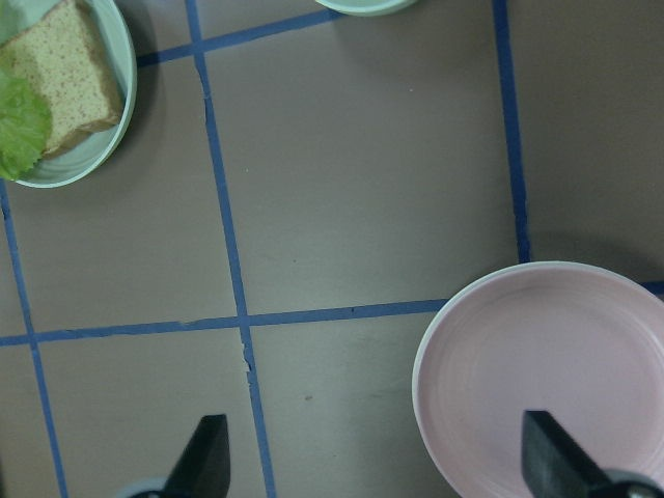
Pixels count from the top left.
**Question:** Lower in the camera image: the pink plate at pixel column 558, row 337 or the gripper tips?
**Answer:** The gripper tips.

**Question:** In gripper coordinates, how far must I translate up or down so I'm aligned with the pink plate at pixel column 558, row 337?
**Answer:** 1.2 inches down.

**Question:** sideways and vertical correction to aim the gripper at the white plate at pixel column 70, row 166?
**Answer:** 10.4 inches to the left and 4.1 inches up.

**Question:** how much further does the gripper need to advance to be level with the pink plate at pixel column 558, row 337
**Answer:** 7.9 inches.

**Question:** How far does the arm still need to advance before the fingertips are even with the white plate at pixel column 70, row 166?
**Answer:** 12.0 inches.

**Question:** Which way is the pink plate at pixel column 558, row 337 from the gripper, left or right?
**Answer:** Right.

